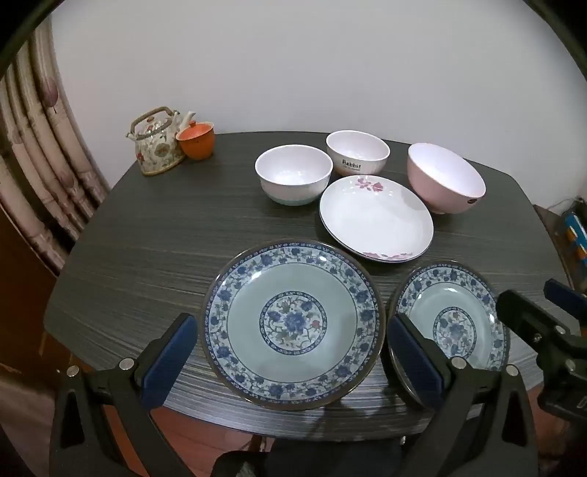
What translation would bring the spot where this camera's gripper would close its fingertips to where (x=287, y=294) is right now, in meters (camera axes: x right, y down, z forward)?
(-0.006, 0.017, 0.123)

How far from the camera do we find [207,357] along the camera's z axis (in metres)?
0.194

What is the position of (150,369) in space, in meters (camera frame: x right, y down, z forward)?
(-0.049, 0.042, 0.059)

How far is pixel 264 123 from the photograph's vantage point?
0.500m

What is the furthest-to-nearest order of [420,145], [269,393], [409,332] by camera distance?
[420,145], [269,393], [409,332]

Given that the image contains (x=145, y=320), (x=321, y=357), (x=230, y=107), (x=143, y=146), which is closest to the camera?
(x=321, y=357)

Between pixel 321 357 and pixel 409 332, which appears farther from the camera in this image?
pixel 321 357

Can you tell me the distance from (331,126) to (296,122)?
0.085 metres

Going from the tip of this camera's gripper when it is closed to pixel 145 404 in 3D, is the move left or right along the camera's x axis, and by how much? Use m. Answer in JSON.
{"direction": "left", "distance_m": 0.049}

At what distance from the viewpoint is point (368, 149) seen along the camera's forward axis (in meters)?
0.385

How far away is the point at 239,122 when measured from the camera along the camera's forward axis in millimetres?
501

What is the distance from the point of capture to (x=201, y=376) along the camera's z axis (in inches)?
7.88

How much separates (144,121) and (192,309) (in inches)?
18.13

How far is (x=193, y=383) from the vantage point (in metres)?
0.195

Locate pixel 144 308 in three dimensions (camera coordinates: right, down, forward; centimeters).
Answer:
(-19.7, 8.0, 24.6)

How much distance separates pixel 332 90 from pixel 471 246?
0.429 meters

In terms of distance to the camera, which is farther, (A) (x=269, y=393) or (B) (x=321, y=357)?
(B) (x=321, y=357)

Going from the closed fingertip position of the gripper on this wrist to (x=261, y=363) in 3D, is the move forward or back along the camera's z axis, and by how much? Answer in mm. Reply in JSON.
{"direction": "forward", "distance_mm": 75}

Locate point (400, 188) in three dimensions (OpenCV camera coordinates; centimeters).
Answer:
(17.6, -9.9, 33.4)

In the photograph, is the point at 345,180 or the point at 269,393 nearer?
the point at 269,393

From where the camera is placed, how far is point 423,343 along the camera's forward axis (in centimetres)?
7.2

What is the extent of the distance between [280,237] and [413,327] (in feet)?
0.797

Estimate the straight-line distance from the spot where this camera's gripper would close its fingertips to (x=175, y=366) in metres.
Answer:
0.075

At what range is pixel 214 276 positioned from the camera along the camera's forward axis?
0.276 m

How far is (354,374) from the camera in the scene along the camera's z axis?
0.612 feet

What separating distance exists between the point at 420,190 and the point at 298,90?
0.351 meters

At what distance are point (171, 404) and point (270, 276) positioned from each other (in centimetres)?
19.5
